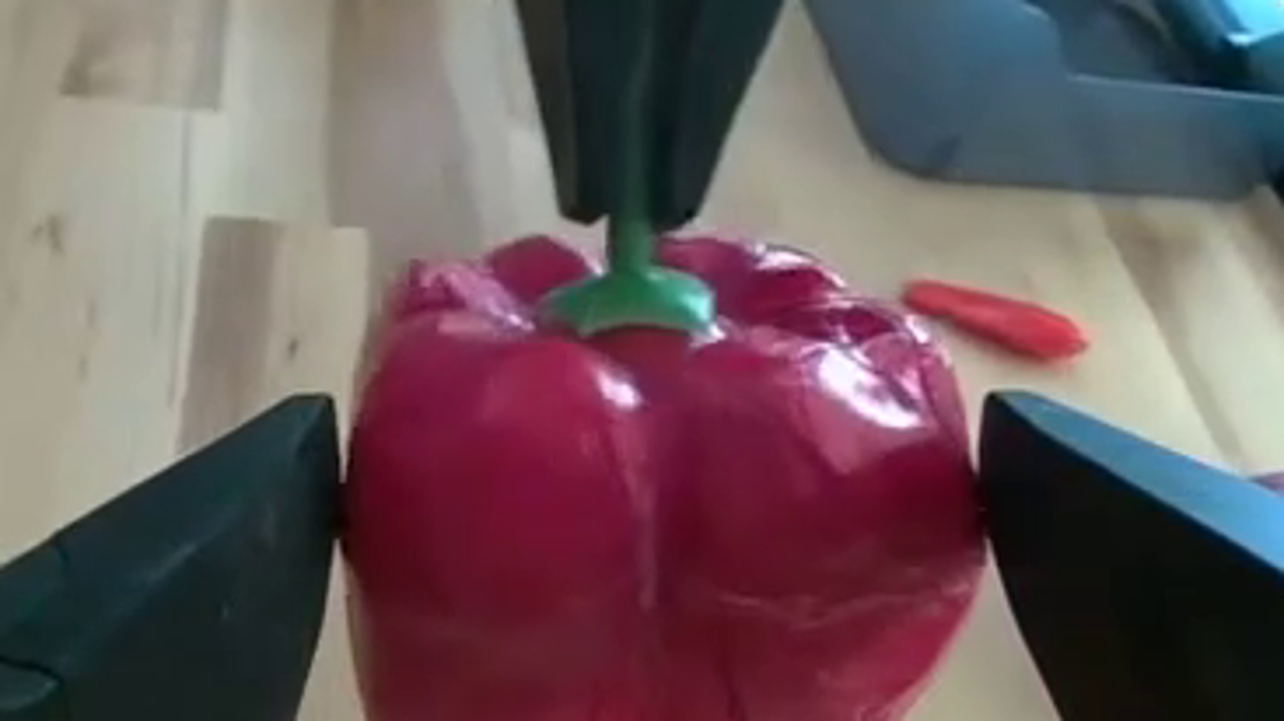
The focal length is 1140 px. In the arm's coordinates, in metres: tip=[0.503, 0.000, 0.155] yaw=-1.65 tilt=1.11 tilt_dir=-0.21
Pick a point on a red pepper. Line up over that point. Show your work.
Red pepper: at (669, 526)
Where the gripper would land: (677, 444)
Gap right in the picture ≈ -0.003 m
Gap up in the picture ≈ -0.011 m
Picture right, in the arm's axes = (cos(yaw), sin(yaw)) = (cos(-1.65), sin(-1.65)) = (-0.079, -0.997)
Picture up, in the arm's axes = (-sin(yaw), cos(yaw)) = (0.997, -0.079)
Move = gap right × picture right + gap up × picture up = -0.003 × (-0.079, -0.997) + (-0.011) × (0.997, -0.079) = (-0.011, 0.004) m
New position = tip + move = (0.503, 0.000) + (-0.011, 0.004) = (0.492, 0.004) m
Distance to move = √((-0.011)² + 0.004²) = 0.012 m
Lined up already (within 0.02 m)? 0.012 < 0.02, so yes
